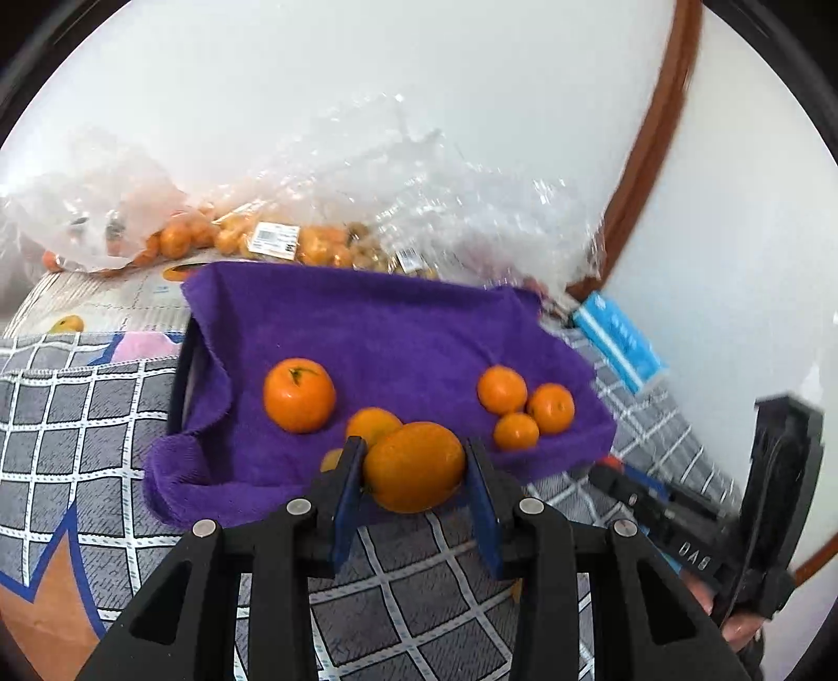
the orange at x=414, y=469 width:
3.6cm
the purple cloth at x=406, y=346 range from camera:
27.9cm
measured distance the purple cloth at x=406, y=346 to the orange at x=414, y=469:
18.4cm
